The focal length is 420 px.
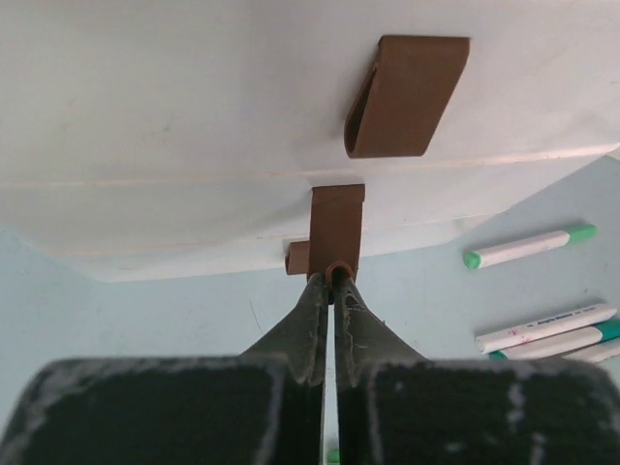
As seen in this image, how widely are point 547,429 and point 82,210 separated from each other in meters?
0.148

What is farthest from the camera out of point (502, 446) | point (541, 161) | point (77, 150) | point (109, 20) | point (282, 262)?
point (282, 262)

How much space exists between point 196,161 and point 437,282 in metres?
0.226

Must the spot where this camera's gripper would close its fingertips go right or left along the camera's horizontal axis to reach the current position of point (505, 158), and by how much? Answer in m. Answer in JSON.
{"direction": "right", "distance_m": 0.063}

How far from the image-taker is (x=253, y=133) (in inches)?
4.30

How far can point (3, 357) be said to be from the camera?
0.800 ft

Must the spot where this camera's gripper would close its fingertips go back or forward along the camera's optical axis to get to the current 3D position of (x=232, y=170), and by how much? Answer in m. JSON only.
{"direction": "back", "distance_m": 0.021}

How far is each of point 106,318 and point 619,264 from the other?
1.281ft

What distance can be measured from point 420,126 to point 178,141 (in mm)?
61

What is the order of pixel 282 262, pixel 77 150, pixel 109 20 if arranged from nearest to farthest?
pixel 109 20
pixel 77 150
pixel 282 262

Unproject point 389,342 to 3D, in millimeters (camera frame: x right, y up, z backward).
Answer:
(17, -23, -87)

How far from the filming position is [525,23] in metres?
0.082

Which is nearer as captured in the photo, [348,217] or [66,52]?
[66,52]

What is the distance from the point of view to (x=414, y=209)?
0.197m

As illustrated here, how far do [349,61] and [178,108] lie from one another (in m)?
0.040

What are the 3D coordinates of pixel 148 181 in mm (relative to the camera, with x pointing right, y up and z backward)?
(-48, 15, -129)

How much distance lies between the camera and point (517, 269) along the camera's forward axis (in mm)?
313

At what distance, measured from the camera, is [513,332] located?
0.947ft

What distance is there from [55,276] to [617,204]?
17.21 inches

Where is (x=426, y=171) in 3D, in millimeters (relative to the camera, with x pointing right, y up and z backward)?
(43, 22, -150)

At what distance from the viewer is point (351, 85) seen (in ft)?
0.310

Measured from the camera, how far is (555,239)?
0.315 meters

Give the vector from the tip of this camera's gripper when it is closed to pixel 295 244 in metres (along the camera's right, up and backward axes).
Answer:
(-0.016, 0.012, -0.075)

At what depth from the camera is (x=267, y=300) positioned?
0.276 metres

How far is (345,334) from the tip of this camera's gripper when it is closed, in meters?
0.058

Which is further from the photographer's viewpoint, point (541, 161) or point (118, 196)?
point (541, 161)

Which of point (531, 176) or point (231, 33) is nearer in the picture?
point (231, 33)
